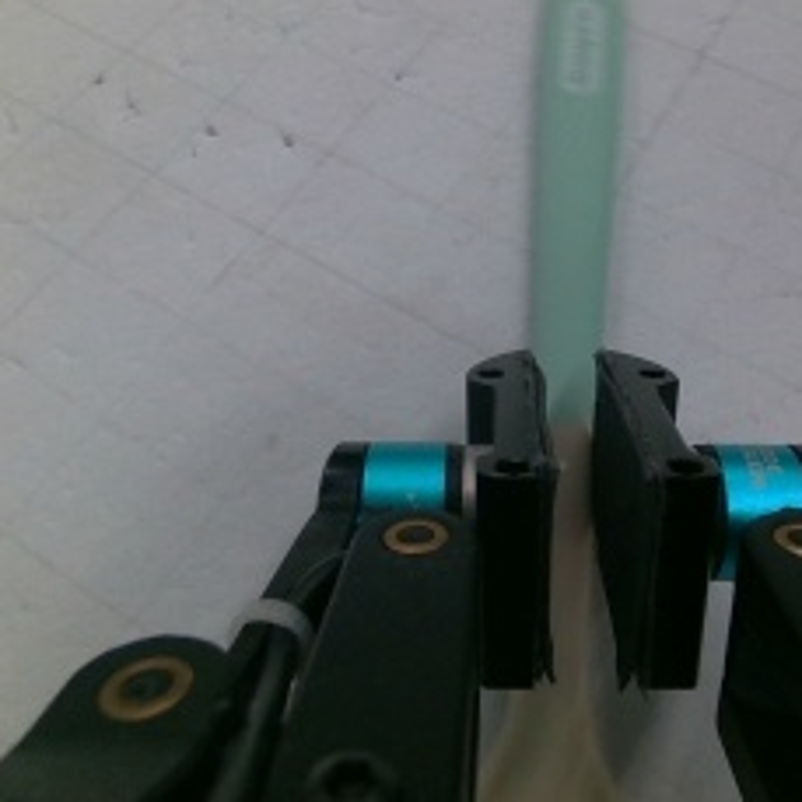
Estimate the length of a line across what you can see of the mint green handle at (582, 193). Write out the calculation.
Actual size ≈ 1.5 cm
Endpoints: (533, 192), (613, 195)
Size in pixels = sqrt((613 - 533)^2 + (195 - 192)^2) = 80 px
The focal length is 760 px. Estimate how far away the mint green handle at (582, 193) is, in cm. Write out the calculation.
Distance from the camera = focal length * actual size / size in pixels = 760 * 1.5 / 80 = 14.2 cm
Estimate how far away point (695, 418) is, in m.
0.12
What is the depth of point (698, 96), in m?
0.15
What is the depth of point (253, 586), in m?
0.11
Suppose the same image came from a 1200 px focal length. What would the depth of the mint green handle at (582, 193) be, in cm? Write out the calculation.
Distance from the camera = focal length * actual size / size in pixels = 1200 * 1.5 / 80 = 22.5 cm
